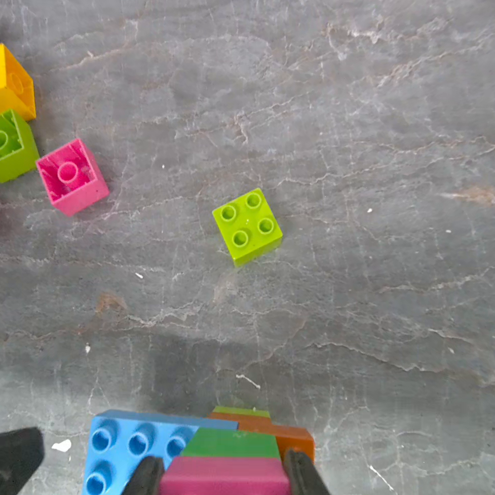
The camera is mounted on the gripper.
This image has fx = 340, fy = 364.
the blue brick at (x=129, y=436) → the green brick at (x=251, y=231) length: 117 mm
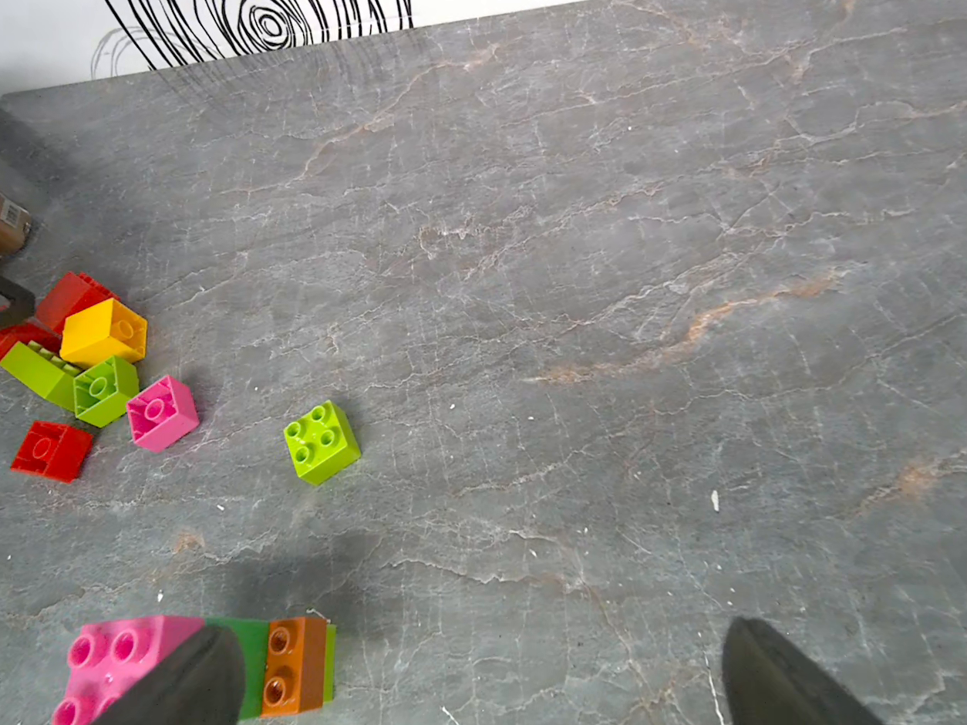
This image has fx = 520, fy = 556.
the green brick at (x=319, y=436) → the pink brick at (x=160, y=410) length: 117 mm
